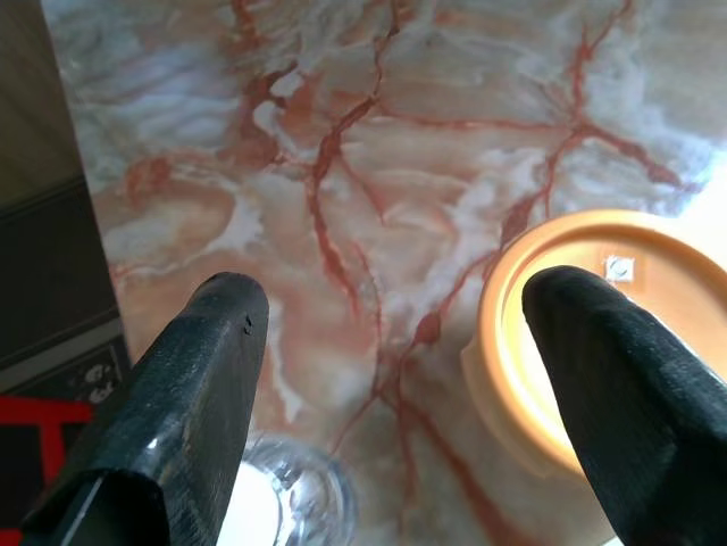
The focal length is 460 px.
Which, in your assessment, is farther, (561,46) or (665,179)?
(561,46)

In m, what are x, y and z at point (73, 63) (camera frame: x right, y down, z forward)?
(-0.262, -0.184, 0.407)

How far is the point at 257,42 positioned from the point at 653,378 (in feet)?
1.344

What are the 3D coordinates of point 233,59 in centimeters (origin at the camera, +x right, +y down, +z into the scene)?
(-11.2, -17.6, 38.3)

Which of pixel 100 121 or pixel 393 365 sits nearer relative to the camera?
pixel 393 365

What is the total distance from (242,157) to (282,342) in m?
0.147

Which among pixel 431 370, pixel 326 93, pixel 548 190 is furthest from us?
pixel 326 93

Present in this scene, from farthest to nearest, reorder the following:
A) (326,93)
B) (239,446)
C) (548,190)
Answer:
(326,93) → (548,190) → (239,446)

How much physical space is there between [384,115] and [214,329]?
11.64 inches

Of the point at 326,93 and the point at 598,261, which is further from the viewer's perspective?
the point at 326,93

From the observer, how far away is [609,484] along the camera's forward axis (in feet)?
0.238

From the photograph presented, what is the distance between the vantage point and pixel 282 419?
0.821ft

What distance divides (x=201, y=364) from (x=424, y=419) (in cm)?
19.7

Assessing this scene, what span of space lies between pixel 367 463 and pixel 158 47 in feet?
1.267

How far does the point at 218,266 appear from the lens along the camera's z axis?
0.974ft

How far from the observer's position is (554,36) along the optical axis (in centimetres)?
35.9

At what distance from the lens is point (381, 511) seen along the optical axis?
226 millimetres

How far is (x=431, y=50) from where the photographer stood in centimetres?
36.5

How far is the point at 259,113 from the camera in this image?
353 mm

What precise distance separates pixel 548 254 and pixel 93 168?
0.329 metres

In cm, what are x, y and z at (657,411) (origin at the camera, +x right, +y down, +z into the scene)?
(3.9, 1.9, 6.1)

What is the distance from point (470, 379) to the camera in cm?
20.7

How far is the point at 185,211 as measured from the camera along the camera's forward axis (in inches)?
12.58
